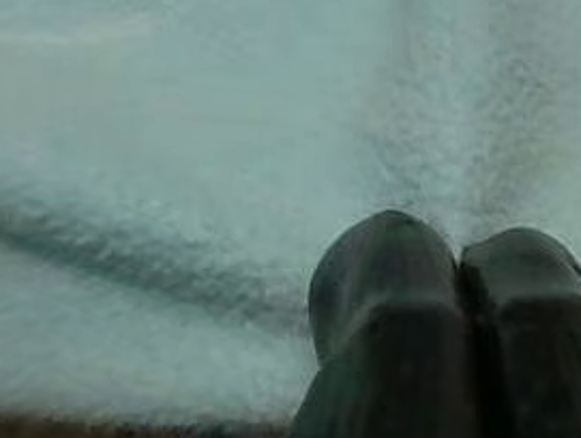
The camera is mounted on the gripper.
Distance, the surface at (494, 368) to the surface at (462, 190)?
3.8cm.
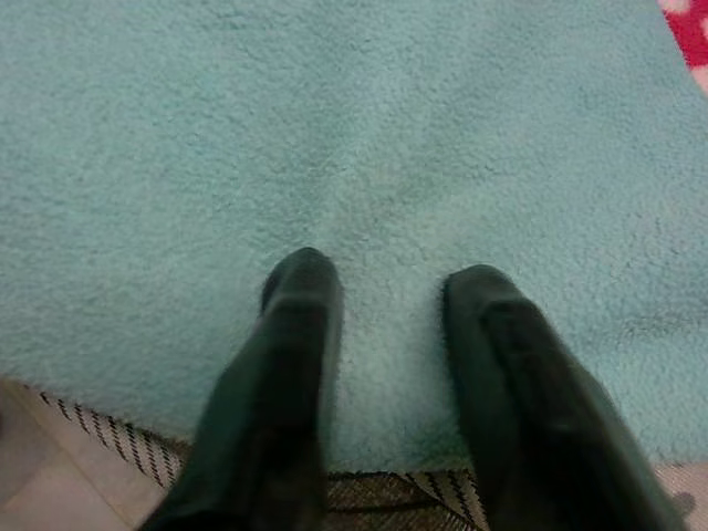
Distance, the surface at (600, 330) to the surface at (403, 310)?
4.6cm.
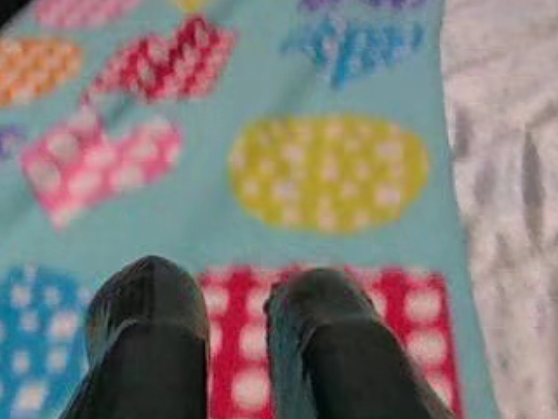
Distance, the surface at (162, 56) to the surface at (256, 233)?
29.2cm.
